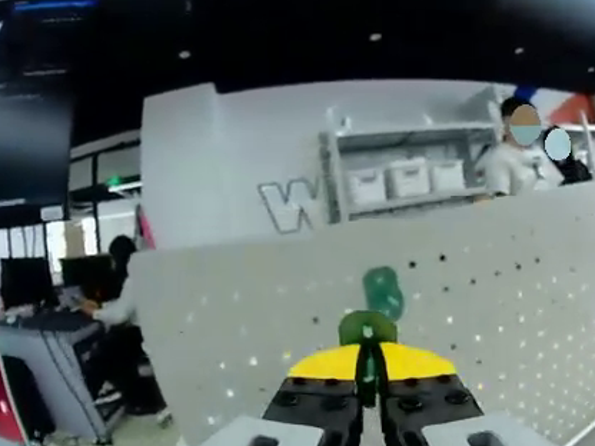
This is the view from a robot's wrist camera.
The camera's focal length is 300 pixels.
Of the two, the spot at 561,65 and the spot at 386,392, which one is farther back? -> the spot at 561,65
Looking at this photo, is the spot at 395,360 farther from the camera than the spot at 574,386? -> no
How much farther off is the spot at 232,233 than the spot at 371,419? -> approx. 2.43 metres
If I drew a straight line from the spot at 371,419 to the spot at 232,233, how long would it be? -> approx. 2.51 metres
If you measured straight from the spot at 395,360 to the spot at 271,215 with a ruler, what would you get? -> approx. 2.62 metres
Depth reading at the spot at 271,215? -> approx. 2.69 metres
